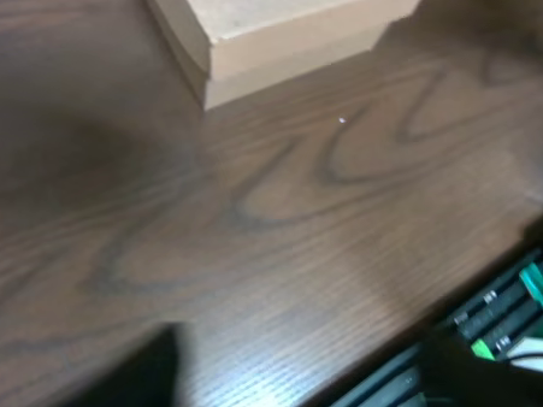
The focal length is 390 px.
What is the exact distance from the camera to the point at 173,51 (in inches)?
14.09

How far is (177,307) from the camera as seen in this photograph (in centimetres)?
31.2

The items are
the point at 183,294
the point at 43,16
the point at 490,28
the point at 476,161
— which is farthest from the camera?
the point at 490,28

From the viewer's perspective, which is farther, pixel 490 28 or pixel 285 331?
pixel 490 28

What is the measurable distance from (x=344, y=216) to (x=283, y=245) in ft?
0.211

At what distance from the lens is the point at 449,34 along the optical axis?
0.432 m

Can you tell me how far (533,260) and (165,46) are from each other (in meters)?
0.405

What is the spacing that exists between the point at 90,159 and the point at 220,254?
13.0cm

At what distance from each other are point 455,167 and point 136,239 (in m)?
0.314

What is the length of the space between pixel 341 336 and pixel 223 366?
10.1 cm

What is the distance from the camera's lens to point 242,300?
0.323m

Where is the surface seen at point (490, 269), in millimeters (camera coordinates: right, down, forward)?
(218, 65, 374)

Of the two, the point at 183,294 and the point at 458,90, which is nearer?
the point at 183,294

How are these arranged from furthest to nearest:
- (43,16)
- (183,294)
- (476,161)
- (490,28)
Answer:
(490,28), (476,161), (43,16), (183,294)

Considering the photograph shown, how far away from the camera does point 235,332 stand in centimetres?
31.6

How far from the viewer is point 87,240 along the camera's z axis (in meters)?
0.311

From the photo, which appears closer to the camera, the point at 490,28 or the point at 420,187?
the point at 420,187

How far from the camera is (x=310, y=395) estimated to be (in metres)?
0.316

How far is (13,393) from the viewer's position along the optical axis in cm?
28.0

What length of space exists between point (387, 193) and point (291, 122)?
0.113m

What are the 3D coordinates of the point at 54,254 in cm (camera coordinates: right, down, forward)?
(-16.4, 3.9, 30.4)

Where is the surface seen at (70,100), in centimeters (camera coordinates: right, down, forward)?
(-16.6, -8.5, 33.3)

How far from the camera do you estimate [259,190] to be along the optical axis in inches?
13.65
